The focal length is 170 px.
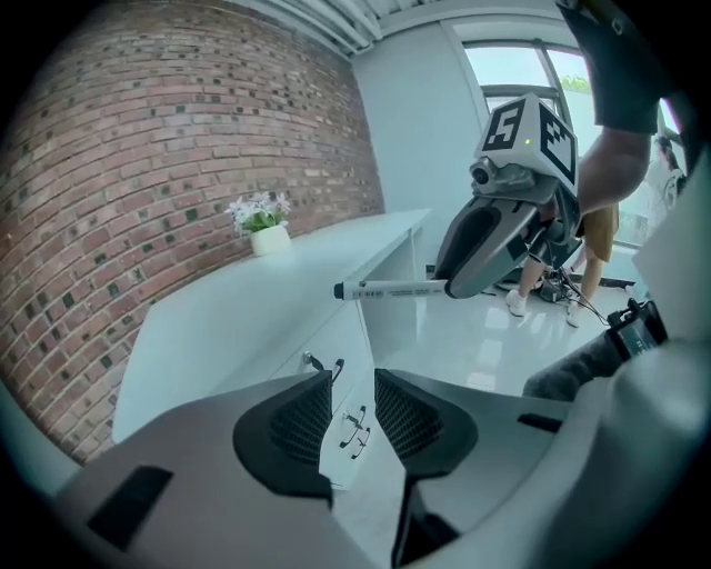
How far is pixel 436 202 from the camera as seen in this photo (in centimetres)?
150.7

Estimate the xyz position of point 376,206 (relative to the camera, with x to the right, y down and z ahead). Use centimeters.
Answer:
(20.9, -82.3, 161.7)

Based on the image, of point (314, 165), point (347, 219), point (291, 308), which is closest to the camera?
point (291, 308)

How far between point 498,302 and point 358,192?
4.886 ft

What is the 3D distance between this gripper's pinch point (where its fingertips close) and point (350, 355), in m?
0.240

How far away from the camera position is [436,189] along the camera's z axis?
56.84 inches

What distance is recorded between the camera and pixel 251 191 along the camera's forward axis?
638 millimetres

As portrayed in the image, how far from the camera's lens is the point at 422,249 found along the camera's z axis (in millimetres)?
1025

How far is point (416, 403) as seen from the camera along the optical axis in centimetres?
6.4

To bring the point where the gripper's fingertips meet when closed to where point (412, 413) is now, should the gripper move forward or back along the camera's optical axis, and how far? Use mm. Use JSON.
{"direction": "back", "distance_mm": 44}

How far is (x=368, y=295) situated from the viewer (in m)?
0.141

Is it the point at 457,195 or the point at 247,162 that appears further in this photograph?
the point at 457,195

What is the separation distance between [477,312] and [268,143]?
1.707m

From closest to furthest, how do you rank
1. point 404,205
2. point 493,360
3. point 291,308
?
point 291,308, point 493,360, point 404,205

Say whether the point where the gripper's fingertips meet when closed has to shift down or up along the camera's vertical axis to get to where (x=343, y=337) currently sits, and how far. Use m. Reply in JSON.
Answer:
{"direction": "down", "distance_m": 0.044}

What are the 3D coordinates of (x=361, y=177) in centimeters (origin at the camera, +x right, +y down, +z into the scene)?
(5.4, -99.1, 136.5)

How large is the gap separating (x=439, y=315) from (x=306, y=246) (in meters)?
1.106

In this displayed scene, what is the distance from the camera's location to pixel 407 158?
1.417 metres

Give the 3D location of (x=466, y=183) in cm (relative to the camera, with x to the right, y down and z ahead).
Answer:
(105.0, -97.5, 128.1)

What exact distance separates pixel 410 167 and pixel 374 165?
1.233 ft

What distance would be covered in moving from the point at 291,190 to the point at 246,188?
260mm

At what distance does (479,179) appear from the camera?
0.428 ft

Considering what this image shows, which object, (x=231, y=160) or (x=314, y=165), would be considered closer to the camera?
(x=231, y=160)

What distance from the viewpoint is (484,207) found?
0.433 ft

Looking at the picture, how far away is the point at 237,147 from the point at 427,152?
1.598 metres

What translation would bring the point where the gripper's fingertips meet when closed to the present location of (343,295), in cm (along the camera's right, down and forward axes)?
(-1.8, -4.6, 2.9)

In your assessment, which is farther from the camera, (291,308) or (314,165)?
(314,165)
